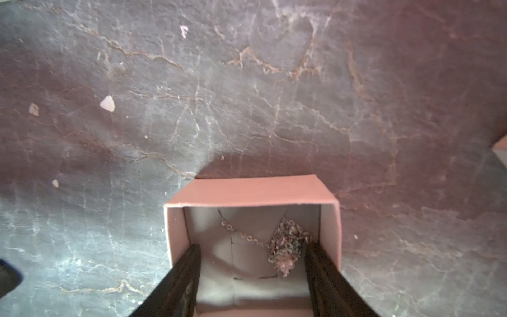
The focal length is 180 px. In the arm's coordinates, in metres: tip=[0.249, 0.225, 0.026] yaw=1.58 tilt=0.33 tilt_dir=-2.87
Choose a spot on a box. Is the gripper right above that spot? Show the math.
Box: at (257, 289)
Spot straight below the gripper: (252, 250)
Gap right in the image ≈ 0.003 m
Gap up in the image ≈ -0.023 m
Image right, in the arm's axes = (cos(yaw), sin(yaw)) = (cos(1.58), sin(1.58)) = (-0.009, 1.000)
Image up, in the arm's axes = (-sin(yaw), cos(yaw)) = (-1.000, -0.009)
Move = gap right × image right + gap up × image up = 0.003 × (-0.009, 1.000) + (-0.023) × (-1.000, -0.009) = (0.023, 0.003) m
New position = tip + move = (0.249, 0.225) + (0.023, 0.003) = (0.272, 0.228) m
Distance to move = √(0.023² + 0.003²) = 0.023 m
Lined up (within 0.02 m)? 0.023 ≥ 0.02, so no
